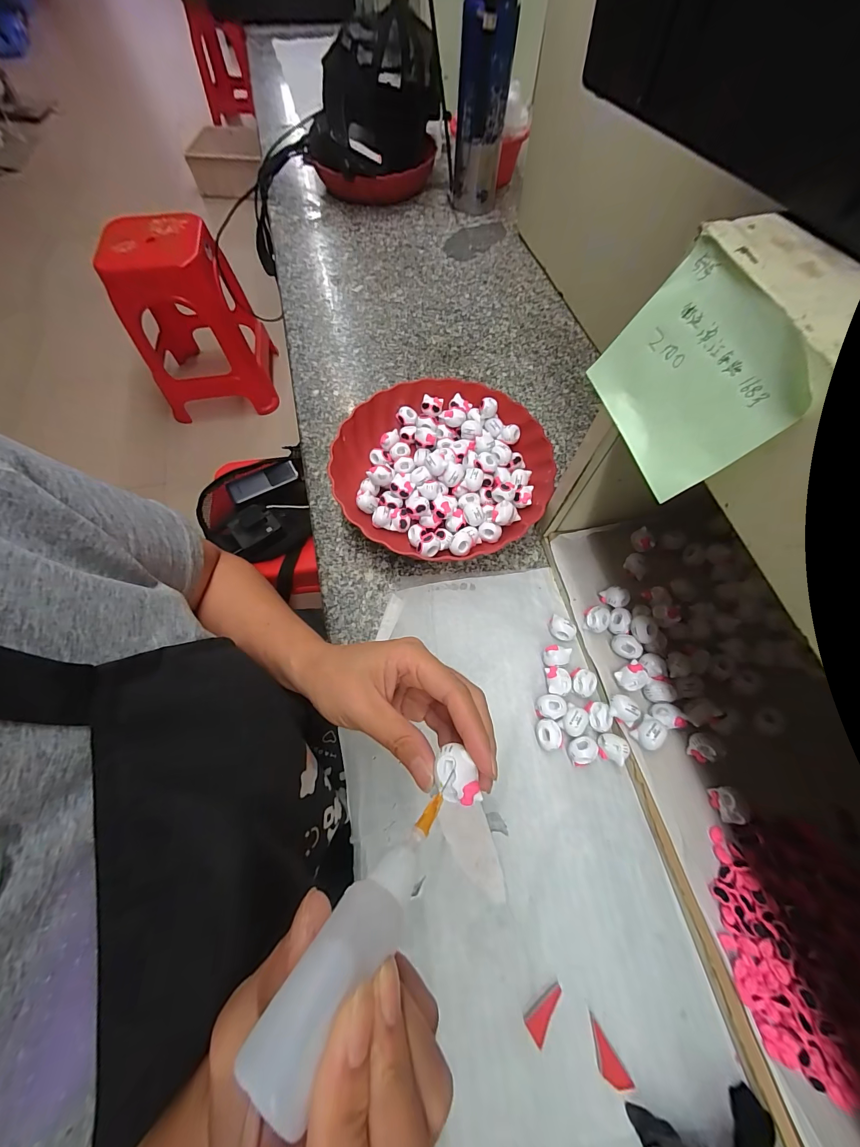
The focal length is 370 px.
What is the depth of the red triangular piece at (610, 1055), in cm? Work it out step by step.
Opposite edges: (589, 1013), (634, 1089)
Real size ≈ 6.0 cm
Size in pixels = sqrt((634 - 589)^2 + (1089 - 1013)^2) = 88 px
Depth = focal length * real size / size in pixels = 370 * 6.0 / 88 = 25.2 cm
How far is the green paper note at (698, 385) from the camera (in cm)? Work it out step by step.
Opposite edges: (615, 425), (786, 314)
Real size ≈ 10.0 cm
Size in pixels = sqrt((786 - 615)^2 + (425 - 314)^2) = 204 px
Depth = focal length * real size / size in pixels = 370 * 10.0 / 204 = 18.1 cm
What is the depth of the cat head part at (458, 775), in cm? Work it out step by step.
Opposite edges: (454, 743), (464, 806)
Real size ≈ 3.0 cm
Size in pixels = sqrt((464 - 454)^2 + (806 - 743)^2) = 64 px
Depth = focal length * real size / size in pixels = 370 * 3.0 / 64 = 17.3 cm
